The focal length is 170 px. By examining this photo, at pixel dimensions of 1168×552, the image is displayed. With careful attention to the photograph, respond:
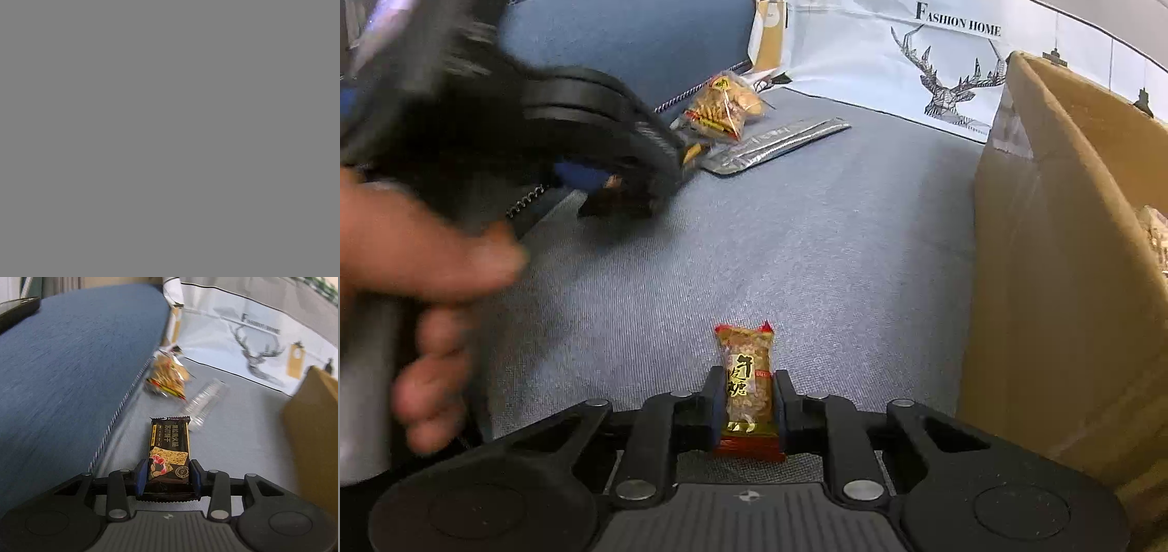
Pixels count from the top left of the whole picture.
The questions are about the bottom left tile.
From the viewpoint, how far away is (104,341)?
0.451 ft

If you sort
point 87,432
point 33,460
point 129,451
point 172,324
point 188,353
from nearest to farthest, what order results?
point 33,460 < point 87,432 < point 129,451 < point 172,324 < point 188,353

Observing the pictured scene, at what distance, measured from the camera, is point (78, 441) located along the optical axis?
0.11 meters

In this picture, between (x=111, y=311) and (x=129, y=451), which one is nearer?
(x=111, y=311)

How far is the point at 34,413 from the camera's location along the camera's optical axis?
69 millimetres

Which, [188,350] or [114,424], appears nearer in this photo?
[114,424]

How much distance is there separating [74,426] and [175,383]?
0.662 ft

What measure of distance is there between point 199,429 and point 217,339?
1.115ft

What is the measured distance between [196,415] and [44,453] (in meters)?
0.22

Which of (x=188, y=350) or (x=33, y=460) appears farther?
(x=188, y=350)

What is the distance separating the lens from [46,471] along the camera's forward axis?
7.5cm

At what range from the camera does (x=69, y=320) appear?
0.350 feet

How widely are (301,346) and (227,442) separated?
482mm

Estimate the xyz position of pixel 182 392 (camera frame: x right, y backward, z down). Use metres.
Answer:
(0.021, -0.280, -0.036)

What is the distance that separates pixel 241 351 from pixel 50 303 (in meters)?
0.50

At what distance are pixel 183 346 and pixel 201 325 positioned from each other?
0.09 m

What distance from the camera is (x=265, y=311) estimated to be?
408 millimetres

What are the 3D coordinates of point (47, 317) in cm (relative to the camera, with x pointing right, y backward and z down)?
(-9.2, -9.2, -7.5)

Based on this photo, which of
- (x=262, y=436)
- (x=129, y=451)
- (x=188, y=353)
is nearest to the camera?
(x=129, y=451)

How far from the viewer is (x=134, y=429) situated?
22.6 centimetres

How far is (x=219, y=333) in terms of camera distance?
1.522 ft

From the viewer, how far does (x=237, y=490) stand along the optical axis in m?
0.09

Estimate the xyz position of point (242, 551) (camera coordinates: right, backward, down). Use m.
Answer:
(0.023, -0.039, 0.043)
